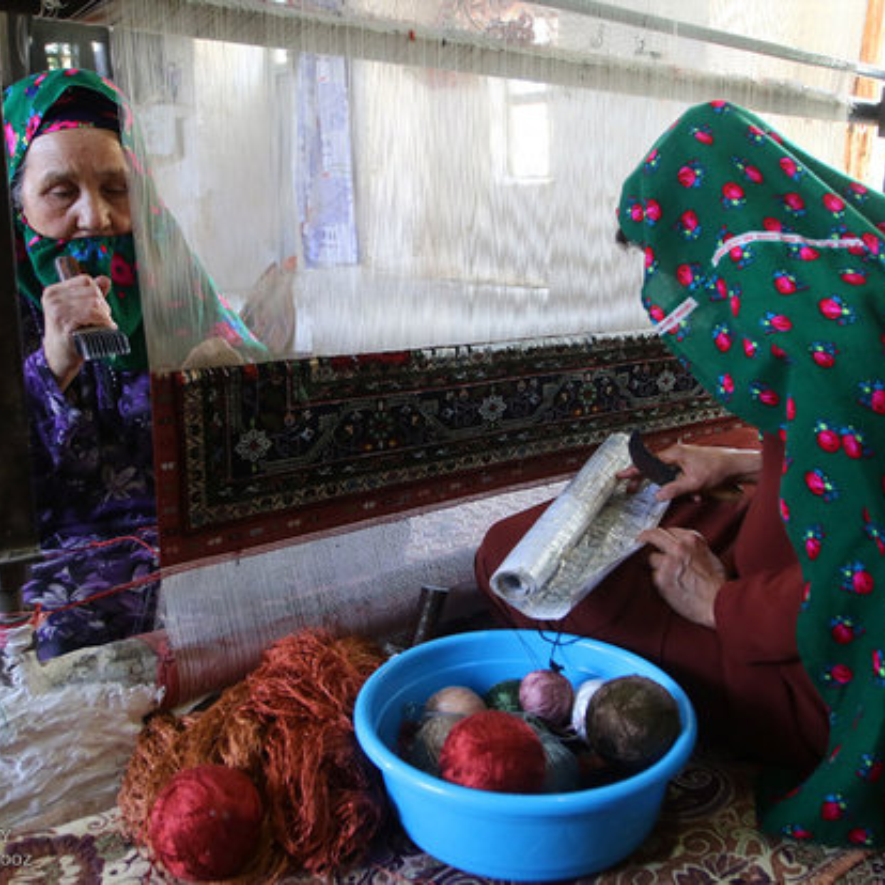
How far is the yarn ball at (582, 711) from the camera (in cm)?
122.9
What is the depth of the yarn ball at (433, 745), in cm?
113.9
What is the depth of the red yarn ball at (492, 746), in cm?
103.4
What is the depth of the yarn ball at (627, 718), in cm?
110.7
